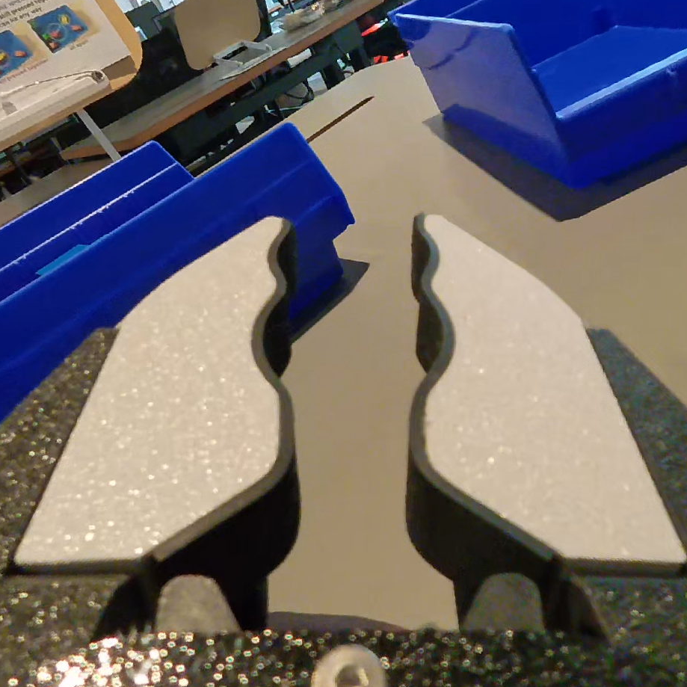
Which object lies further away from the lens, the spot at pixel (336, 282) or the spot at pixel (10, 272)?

the spot at pixel (10, 272)

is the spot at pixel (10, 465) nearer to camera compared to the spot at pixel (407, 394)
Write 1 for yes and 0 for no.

1

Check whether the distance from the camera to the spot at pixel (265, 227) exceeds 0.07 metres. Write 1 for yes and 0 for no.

1

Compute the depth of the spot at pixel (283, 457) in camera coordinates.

0.08 metres

